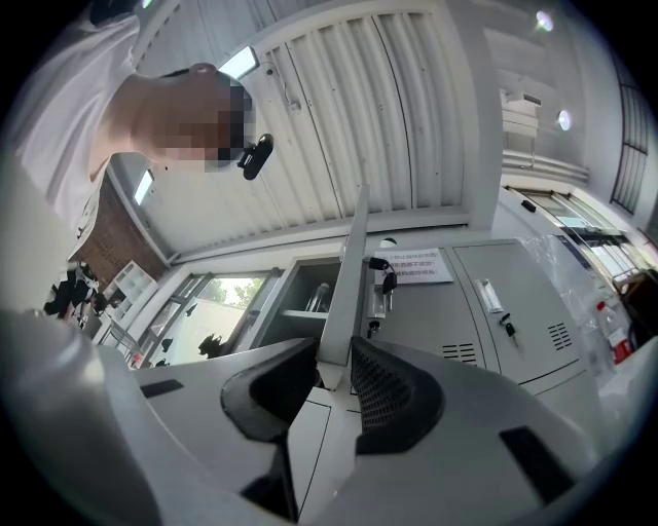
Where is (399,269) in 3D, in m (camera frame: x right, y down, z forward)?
(0.207, 0.023, 0.434)

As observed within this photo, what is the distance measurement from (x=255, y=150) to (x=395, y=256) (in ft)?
1.560

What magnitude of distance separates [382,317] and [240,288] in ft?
6.924

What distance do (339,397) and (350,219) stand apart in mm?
1491

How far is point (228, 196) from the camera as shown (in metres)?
1.698

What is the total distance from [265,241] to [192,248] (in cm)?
221.6

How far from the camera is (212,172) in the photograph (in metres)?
1.493

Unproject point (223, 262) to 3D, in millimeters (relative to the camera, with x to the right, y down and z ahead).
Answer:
(-1648, 7, 2153)

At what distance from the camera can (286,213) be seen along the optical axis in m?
1.726

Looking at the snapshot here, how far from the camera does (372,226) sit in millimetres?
1408

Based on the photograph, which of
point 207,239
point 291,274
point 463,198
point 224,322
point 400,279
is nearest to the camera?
point 400,279

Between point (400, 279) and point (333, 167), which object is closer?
point (400, 279)

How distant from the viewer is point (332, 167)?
4.303ft

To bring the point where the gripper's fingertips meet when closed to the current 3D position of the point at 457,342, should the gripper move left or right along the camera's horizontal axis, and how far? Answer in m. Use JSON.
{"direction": "right", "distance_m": 0.265}

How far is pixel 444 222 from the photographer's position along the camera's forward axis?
119.9 centimetres

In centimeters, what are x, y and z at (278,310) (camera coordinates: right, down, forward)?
(-17.3, 16.5, 49.8)

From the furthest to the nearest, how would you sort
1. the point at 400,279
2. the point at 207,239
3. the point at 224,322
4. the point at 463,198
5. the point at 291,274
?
the point at 207,239, the point at 224,322, the point at 463,198, the point at 291,274, the point at 400,279

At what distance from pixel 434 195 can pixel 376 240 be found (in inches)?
28.69

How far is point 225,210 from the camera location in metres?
1.841

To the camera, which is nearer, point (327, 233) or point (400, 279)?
point (400, 279)

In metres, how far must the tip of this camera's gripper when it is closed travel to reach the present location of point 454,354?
0.305

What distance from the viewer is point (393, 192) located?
1336mm

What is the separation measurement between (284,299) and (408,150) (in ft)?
4.786

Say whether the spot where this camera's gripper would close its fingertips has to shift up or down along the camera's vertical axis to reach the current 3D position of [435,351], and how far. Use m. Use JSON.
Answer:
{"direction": "down", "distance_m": 0.124}

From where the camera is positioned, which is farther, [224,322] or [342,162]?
[224,322]

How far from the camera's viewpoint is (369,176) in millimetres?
1289

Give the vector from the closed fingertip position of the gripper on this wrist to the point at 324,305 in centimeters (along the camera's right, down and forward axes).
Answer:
(-1.1, 11.2, 46.7)
